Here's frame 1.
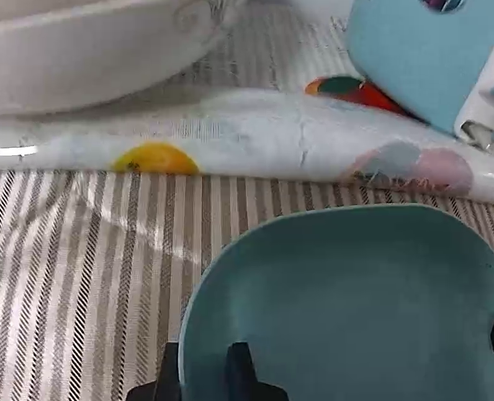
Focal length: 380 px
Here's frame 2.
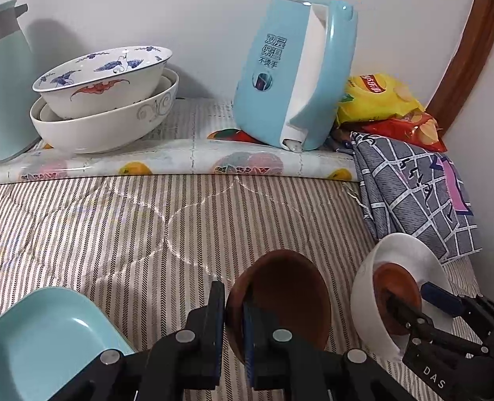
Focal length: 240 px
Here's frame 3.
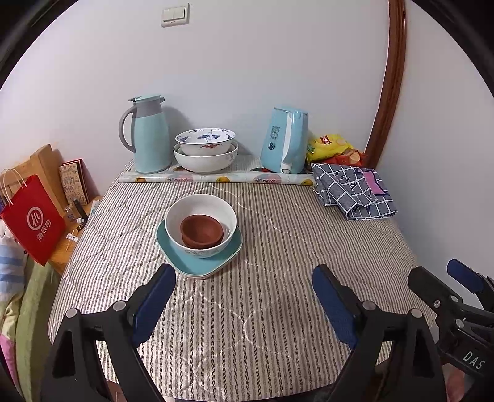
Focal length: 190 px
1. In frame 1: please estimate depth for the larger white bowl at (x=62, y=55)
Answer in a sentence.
From the lens, the larger white bowl at (x=62, y=55) is about 117 mm away.
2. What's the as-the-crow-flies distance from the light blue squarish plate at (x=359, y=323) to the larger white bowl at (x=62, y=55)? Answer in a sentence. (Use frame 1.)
distance from the light blue squarish plate at (x=359, y=323) to the larger white bowl at (x=62, y=55) is roughly 150 mm
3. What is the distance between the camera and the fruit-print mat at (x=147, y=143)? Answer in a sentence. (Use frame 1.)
The camera depth at the fruit-print mat at (x=147, y=143) is 156 mm.
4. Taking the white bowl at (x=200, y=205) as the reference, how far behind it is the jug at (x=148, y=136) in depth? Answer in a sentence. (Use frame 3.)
From the viewpoint, the jug at (x=148, y=136) is farther than the white bowl at (x=200, y=205) by approximately 113 mm.
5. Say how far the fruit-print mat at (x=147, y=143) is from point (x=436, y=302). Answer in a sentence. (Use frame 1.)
The segment joining the fruit-print mat at (x=147, y=143) and point (x=436, y=302) has a length of 142 mm.
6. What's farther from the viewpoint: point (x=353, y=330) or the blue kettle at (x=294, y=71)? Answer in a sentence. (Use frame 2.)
Between the blue kettle at (x=294, y=71) and point (x=353, y=330), the one that lies farther from the camera is the blue kettle at (x=294, y=71).
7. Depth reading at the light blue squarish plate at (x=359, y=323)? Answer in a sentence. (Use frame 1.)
The photo places the light blue squarish plate at (x=359, y=323) at a depth of 142 mm.
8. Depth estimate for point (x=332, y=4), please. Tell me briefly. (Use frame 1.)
In camera coordinates, point (x=332, y=4) has a depth of 301 mm.
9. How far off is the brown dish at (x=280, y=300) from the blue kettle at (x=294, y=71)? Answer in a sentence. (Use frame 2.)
Going straight from the blue kettle at (x=294, y=71) to the brown dish at (x=280, y=300) covers 231 mm.
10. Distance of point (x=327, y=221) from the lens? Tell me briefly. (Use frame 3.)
Looking through the camera, point (x=327, y=221) is about 451 mm away.
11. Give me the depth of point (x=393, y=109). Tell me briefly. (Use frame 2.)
Point (x=393, y=109) appears at a camera distance of 330 mm.
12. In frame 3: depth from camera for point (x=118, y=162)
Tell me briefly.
The z-distance from the camera to point (x=118, y=162) is 636 mm.
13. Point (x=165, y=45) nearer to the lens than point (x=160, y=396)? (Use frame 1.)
No
